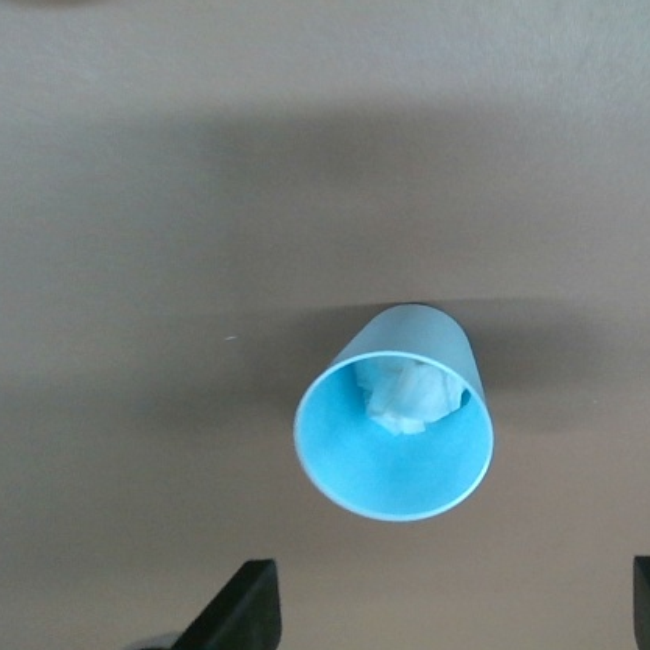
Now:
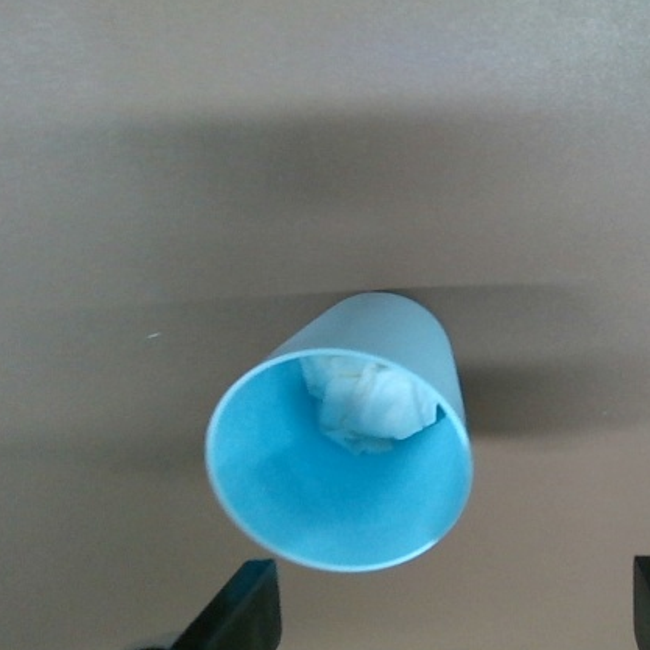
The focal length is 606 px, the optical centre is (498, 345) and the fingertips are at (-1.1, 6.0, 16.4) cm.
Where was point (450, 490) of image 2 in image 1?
[472, 461]
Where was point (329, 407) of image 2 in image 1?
[375, 397]
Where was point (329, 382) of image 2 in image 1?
[376, 377]
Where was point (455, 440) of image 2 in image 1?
[479, 421]
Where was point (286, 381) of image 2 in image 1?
[343, 377]
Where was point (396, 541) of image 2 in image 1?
[427, 499]
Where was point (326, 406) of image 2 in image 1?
[373, 395]
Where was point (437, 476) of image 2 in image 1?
[462, 450]
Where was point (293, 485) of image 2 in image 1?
[349, 457]
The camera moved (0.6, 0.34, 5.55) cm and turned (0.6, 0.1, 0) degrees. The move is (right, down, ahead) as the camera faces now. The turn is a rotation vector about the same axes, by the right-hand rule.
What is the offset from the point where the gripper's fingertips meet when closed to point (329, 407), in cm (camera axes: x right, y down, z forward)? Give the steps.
Match in image 1: (375, 397)
Lens distortion: small
Without the rotation = (375, 397) rotated by (-0.6, -0.1, 0) degrees = (374, 403)
Shift in x = 374 - 329 = 45 px
Pixels from centre = 374 - 498 = -124 px
Depth = (focal length · move right - pixels from centre · move ahead) / shift = (606 · 0.6 - (-124) · 5.55) / 45 = (363.6 - (-688.2)) / 45 = 1051.8 / 45 = 23.4 cm
Right of the camera = (x - centre x) · depth / focal length = (329 - 498) · 23.4 / 606 = -6.5 cm
Down from the camera = (y - centre y) · depth / focal length = (407 - 345) · 23.4 / 606 = 2.4 cm
Offset = (right, down, depth) - fingertips = (-6.5, 2.4, 23.4) - (-1.1, 6.0, 16.4) = (-5.4, -3.6, 7.0) cm
Would closing now pinch that exact spot? no
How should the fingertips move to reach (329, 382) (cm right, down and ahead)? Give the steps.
Match in image 1: (376, 377)
Lens distortion: small
Without the rotation = (376, 377) rotated by (-0.6, -0.1, 0) degrees = (375, 383)
Shift in x = 375 - 329 = 46 px
Pixels from centre = 375 - 498 = -123 px
Depth = (focal length · move right - pixels from centre · move ahead) / shift = (606 · 0.6 - (-123) · 5.55) / 46 = (363.6 - (-682.65)) / 46 = 1046.25 / 46 = 22.7 cm
Right of the camera = (x - centre x) · depth / focal length = (329 - 498) · 22.7 / 606 = -6.3 cm
Down from the camera = (y - centre y) · depth / focal length = (382 - 345) · 22.7 / 606 = 1.4 cm
Offset = (right, down, depth) - fingertips = (-6.3, 1.4, 22.7) - (-1.1, 6.0, 16.4) = (-5.2, -4.6, 6.3) cm
Would closing now pinch that exact spot? no
